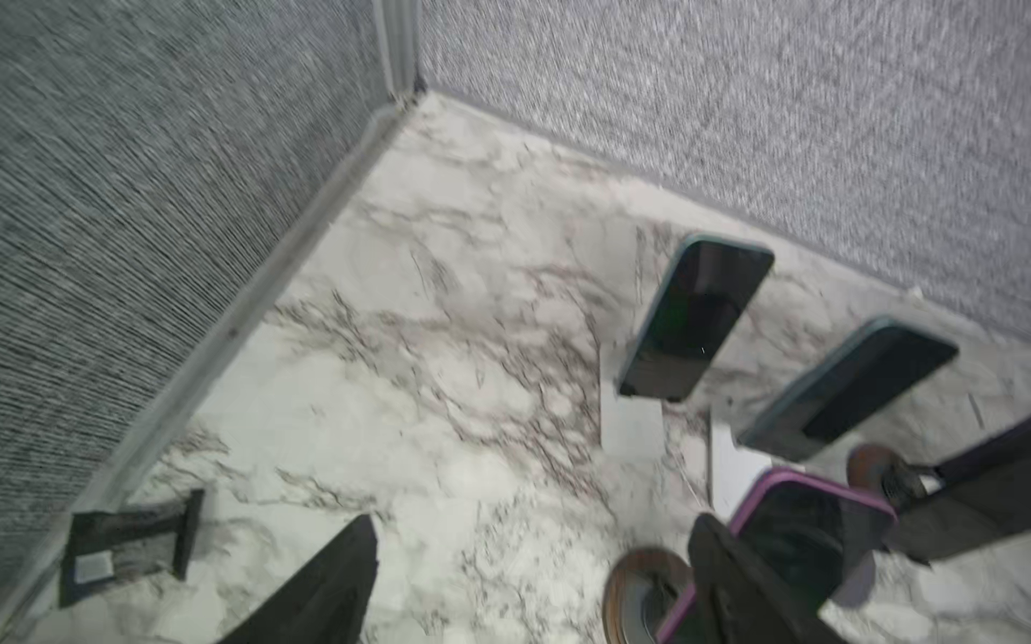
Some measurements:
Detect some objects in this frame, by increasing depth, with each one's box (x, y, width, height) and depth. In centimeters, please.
purple smartphone: [656, 467, 240, 177]; 18.6 cm
black smartphone: [737, 316, 222, 146]; 25.0 cm
black smartphone: [617, 235, 157, 166]; 25.8 cm
round brown phone stand: [602, 547, 91, 97]; 29.8 cm
white phone stand: [599, 342, 66, 118]; 35.5 cm
round brown phone stand: [846, 444, 83, 66]; 38.2 cm

